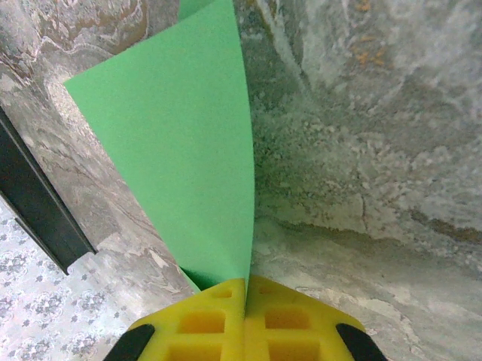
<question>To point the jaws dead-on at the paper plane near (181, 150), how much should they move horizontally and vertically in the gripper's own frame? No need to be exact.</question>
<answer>left: 0.02 m, up: 0.04 m</answer>
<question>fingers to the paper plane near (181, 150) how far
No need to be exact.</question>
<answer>approximately 0.05 m</answer>
